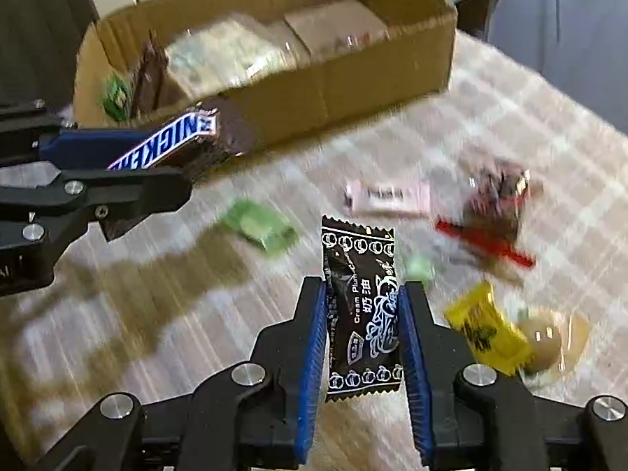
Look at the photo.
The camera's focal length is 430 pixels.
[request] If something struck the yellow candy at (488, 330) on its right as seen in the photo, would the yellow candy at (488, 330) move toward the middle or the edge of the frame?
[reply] the middle
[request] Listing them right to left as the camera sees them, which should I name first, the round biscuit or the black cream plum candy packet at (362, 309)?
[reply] the round biscuit
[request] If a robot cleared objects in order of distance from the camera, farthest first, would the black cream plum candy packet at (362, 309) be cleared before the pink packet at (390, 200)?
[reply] no
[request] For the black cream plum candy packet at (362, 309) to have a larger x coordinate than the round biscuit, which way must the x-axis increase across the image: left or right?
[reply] left
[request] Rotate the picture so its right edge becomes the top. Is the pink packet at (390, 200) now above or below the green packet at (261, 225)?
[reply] above
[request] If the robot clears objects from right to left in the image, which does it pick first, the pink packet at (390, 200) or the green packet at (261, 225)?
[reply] the pink packet
